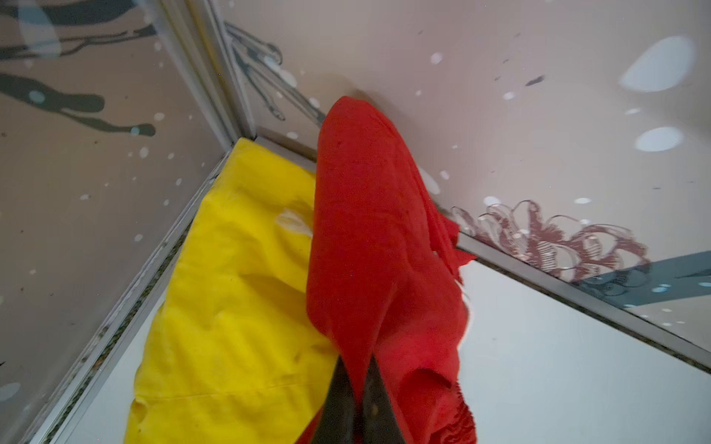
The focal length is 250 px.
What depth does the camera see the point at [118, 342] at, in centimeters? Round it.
Approximately 30 centimeters.
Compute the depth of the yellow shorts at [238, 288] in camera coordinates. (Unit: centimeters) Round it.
Depth: 25 centimeters.
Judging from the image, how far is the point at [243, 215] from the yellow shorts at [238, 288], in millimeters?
roughly 72 millimeters
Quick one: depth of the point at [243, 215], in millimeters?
Somewhere near 274 millimeters.
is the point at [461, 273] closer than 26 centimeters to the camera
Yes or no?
no
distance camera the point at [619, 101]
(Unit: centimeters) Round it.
Roughly 18 centimeters from the viewpoint.
